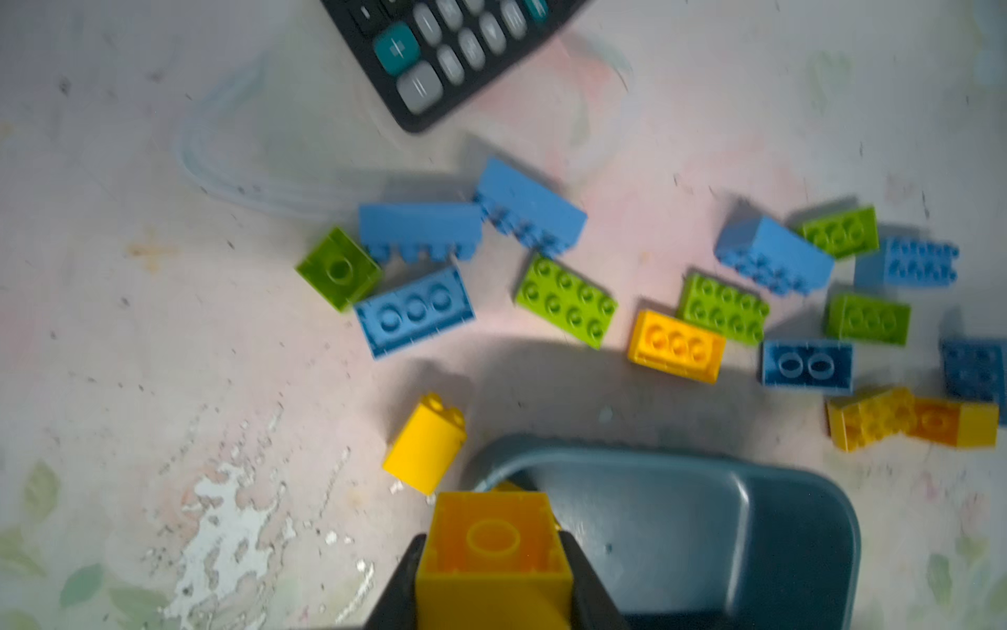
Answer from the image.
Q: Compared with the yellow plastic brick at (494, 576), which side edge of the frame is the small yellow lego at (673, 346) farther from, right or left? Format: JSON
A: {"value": "left"}
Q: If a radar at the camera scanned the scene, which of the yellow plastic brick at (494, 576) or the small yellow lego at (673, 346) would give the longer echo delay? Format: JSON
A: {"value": "the small yellow lego"}
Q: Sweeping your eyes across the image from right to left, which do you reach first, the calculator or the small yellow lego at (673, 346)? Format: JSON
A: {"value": "the small yellow lego"}
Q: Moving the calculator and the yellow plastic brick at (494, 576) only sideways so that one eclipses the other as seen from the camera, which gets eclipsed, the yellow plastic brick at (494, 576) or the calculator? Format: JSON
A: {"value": "the calculator"}
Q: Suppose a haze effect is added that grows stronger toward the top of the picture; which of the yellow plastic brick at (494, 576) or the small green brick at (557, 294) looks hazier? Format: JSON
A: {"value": "the small green brick"}
